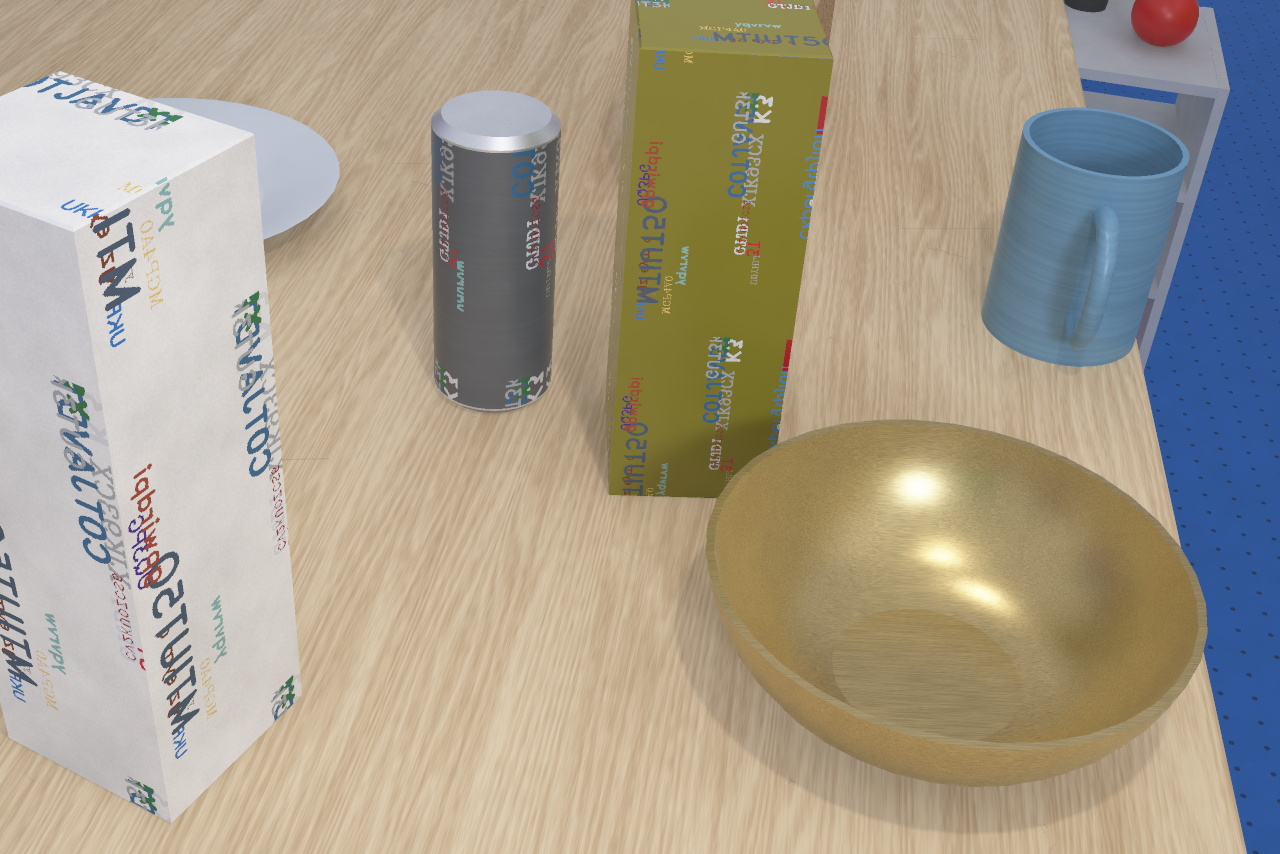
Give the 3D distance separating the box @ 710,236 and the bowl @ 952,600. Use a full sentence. Measured in 3D, the distance from the box @ 710,236 to the bowl @ 952,600 is 16.9 centimeters.
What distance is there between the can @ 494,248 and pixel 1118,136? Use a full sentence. The distance from the can @ 494,248 to pixel 1118,136 is 32.6 centimeters.
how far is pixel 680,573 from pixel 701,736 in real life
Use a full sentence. The distance separating pixel 701,736 and pixel 680,573 is roughly 8.6 centimeters.
